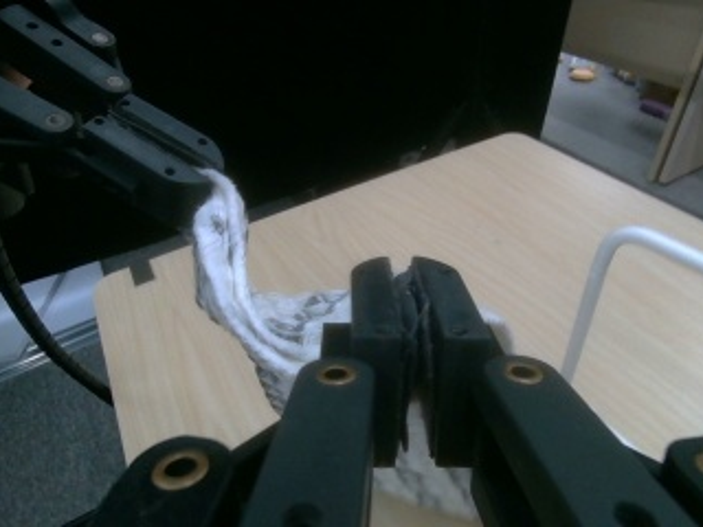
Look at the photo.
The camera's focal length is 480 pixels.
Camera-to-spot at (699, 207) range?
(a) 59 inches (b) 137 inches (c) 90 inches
a
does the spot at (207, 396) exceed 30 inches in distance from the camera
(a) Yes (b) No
b
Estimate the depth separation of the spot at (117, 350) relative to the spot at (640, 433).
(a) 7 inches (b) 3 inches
b
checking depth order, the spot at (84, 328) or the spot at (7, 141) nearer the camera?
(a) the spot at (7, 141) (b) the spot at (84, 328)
a
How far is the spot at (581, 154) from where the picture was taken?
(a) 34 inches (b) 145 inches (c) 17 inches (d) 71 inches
d
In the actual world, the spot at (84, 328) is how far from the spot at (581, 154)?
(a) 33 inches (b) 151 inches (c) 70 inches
c
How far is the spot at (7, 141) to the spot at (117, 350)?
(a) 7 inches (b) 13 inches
b
